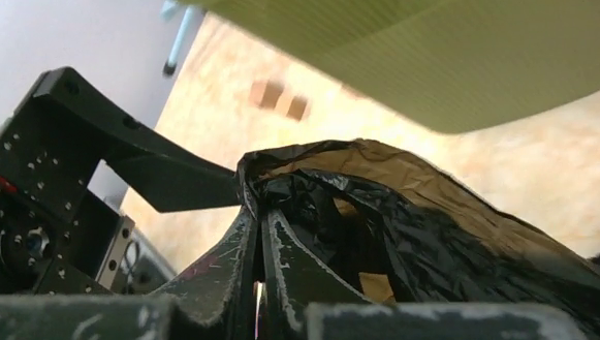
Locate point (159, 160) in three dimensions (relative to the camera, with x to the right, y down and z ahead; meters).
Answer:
(-0.071, -0.005, 0.221)

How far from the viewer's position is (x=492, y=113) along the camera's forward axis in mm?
372

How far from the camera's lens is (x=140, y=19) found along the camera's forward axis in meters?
0.77

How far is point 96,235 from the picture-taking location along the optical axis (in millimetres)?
238

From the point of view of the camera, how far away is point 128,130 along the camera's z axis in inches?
8.60

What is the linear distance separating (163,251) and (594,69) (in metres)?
0.58

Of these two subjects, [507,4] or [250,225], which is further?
[507,4]

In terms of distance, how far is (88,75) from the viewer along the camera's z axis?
29.20 inches

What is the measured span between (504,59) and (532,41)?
1.9cm

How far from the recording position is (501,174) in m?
0.39

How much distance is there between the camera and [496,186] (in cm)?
38.7

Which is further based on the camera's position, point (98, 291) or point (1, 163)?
point (98, 291)

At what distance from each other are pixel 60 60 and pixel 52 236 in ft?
2.00

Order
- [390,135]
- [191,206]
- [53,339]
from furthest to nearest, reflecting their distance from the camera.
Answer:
[390,135] > [191,206] > [53,339]

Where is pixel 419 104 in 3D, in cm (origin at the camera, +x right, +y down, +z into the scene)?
(9.5, -5.2, 36.0)

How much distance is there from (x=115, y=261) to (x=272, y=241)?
166mm

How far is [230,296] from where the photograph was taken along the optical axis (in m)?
0.07
